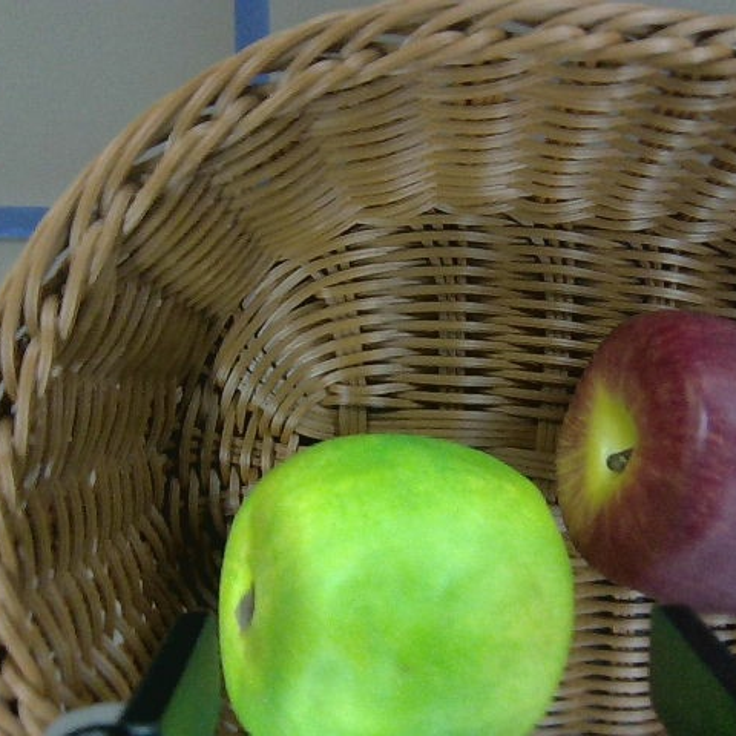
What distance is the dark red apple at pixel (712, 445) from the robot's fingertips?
7.4 cm.
